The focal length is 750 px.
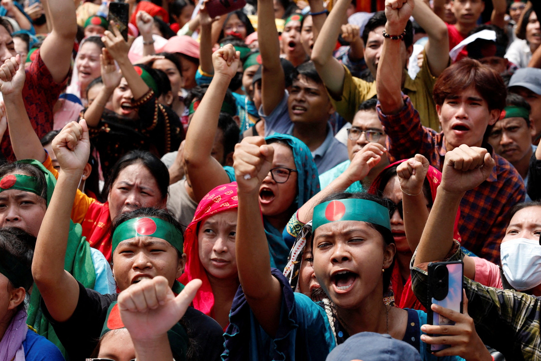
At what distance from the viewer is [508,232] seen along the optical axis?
129 inches

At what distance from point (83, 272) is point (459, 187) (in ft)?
5.59

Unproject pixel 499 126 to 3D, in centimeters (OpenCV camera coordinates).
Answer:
(139, -33, 450)

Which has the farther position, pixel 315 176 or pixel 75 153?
pixel 315 176

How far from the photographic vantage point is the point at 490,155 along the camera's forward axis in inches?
98.6

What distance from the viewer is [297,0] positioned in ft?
28.6

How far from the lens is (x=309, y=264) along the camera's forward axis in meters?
3.09

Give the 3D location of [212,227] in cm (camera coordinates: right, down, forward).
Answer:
(-26, 21, 331)

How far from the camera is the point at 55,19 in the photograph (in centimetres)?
400

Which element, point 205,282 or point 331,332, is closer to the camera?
point 331,332

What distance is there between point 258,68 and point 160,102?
802mm

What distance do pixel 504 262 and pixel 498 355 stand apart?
0.68 metres

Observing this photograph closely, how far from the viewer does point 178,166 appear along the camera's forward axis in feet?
14.9

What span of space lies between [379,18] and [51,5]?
2285mm

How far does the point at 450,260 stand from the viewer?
247 centimetres

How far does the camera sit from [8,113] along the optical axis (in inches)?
145

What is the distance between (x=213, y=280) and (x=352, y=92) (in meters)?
1.98

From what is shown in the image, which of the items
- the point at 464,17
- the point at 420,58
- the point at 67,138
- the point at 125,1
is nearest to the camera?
the point at 67,138

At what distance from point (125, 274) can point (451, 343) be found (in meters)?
1.41

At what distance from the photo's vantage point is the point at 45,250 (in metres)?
2.74

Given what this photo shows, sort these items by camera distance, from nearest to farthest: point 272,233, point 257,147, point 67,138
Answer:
1. point 257,147
2. point 67,138
3. point 272,233

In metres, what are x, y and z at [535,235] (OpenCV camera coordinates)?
(1.14, 0.24, 3.18)

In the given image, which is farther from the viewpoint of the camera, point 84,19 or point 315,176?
point 84,19
